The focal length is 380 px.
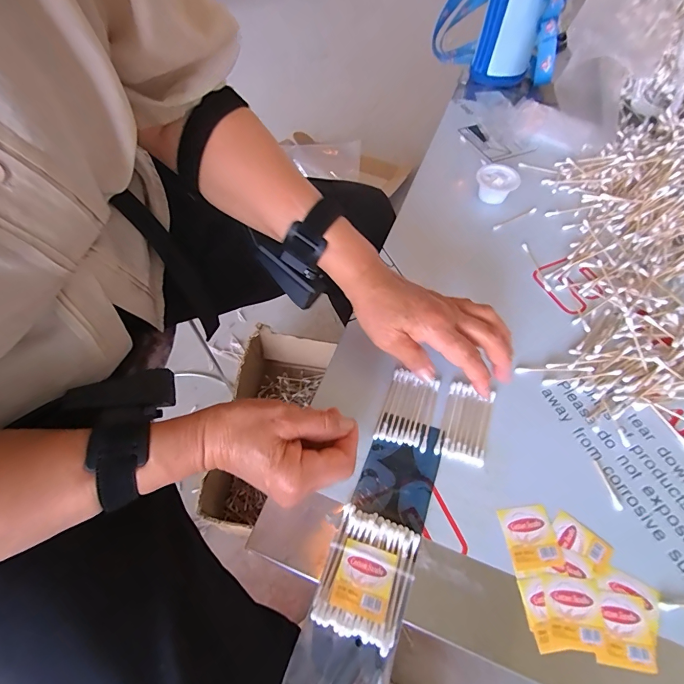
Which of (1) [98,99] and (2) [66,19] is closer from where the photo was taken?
(2) [66,19]

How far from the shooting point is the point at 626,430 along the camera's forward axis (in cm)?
34.5

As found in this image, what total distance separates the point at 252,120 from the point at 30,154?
17.3 cm

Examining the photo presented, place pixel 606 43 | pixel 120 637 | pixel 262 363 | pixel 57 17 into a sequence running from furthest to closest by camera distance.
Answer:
pixel 262 363 > pixel 606 43 > pixel 120 637 > pixel 57 17

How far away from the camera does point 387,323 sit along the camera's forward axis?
0.314m

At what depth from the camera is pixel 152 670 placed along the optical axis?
0.227 metres

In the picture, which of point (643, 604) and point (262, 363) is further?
point (262, 363)

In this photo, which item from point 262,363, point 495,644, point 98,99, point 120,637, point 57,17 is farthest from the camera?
point 262,363

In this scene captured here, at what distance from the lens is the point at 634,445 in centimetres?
33.8

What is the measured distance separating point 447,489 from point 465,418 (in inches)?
2.56

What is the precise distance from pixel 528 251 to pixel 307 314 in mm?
600

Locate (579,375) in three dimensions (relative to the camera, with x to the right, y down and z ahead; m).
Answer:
(0.229, 0.033, 0.371)

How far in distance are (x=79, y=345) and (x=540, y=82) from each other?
779 mm

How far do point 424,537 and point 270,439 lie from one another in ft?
0.490

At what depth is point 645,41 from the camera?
0.538 m

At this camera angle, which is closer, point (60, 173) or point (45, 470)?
point (60, 173)

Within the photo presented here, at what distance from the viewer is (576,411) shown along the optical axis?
358mm

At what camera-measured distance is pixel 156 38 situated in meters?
0.219

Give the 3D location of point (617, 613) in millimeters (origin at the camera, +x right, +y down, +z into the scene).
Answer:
(196, 193, 274)

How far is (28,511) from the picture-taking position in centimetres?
22.3

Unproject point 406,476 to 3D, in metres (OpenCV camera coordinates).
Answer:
(0.054, 0.114, 0.327)

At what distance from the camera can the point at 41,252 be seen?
0.202 meters

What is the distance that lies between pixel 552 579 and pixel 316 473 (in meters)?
0.197
